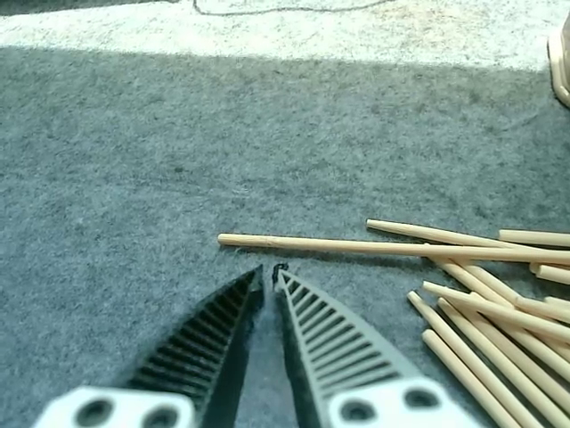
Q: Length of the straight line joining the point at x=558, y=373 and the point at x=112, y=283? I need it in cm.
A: 20.1
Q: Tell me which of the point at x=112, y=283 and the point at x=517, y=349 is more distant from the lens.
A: point at x=112, y=283
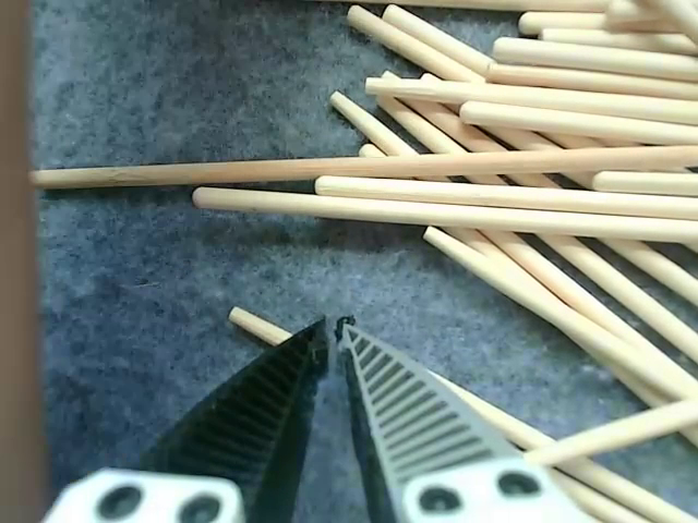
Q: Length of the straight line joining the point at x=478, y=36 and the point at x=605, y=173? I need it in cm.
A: 5.2
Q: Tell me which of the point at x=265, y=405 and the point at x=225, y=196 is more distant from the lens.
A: point at x=225, y=196
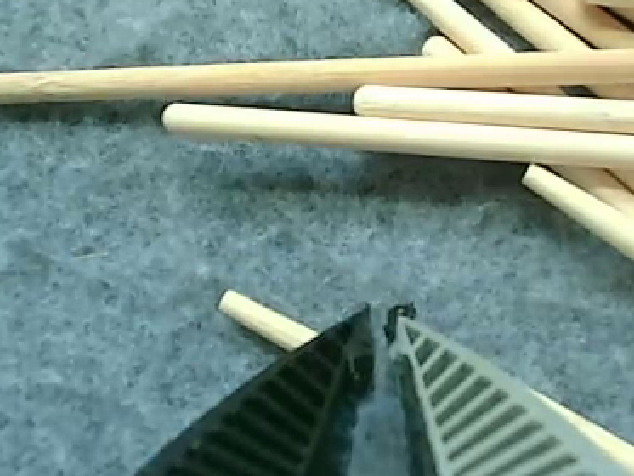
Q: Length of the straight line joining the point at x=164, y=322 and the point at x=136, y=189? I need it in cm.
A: 2.5
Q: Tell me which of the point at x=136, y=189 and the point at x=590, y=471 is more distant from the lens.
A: point at x=136, y=189
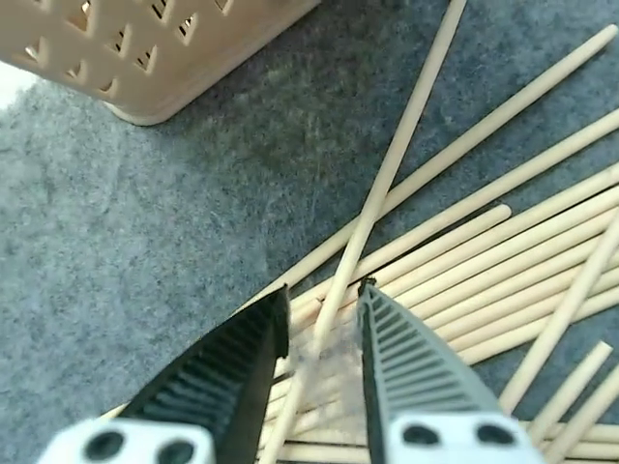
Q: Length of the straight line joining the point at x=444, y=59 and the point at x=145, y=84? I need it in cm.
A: 10.4
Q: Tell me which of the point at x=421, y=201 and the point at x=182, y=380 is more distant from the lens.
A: point at x=421, y=201
